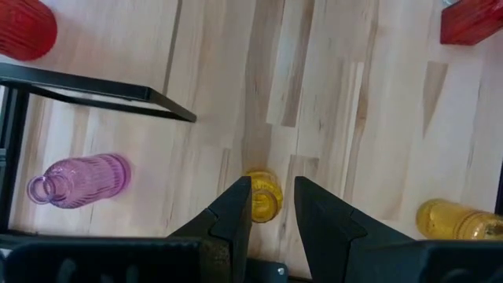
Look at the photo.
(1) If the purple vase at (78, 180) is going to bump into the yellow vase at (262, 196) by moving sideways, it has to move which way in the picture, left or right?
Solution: right
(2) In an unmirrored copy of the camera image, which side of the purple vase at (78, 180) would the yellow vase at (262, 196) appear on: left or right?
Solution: right
